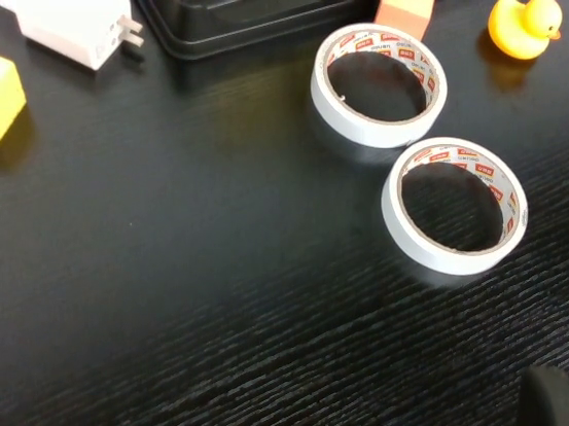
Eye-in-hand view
Operator: In image terms, which way, left or right, should the gripper shift to go from the yellow rubber duck near (522, 28) over to the tape roll near (374, 38)?
Robot: left
Operator: After the tape roll near (374, 38) and the yellow rubber duck near (522, 28) trade places, the tape roll near (374, 38) ends up on which side of where it started in the image, right or left?
Robot: right
